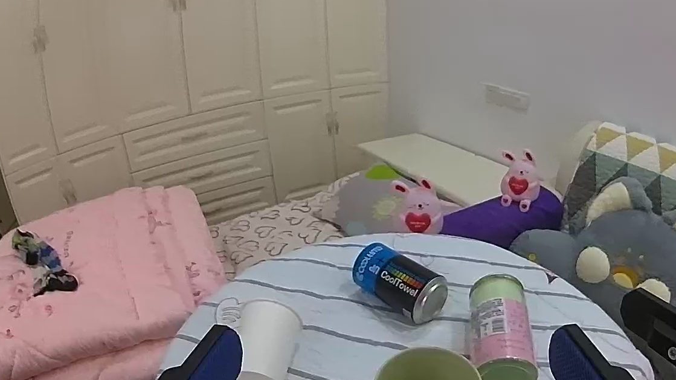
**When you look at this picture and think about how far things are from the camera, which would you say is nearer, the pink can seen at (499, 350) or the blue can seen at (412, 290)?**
pink can

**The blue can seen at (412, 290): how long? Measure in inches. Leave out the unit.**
4.8

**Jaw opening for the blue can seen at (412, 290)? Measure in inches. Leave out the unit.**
2.4

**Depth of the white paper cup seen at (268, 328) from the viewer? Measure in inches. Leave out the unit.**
13.9

